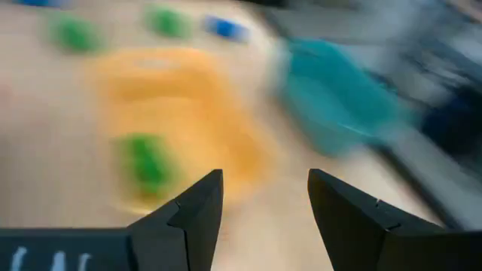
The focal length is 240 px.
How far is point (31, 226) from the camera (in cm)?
21.8
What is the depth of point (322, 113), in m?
0.43
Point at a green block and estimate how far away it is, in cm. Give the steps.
Location: (166, 22)
Endpoints: (146, 16), (188, 28)
Apparent size = sqrt((188 - 146)^2 + (28 - 16)^2) = 44 px
Physical size: about 8.1 cm
Distance = focal length * physical size / apparent size = 240 * 8.1 / 44 = 44.2 cm
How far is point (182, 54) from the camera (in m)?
0.31
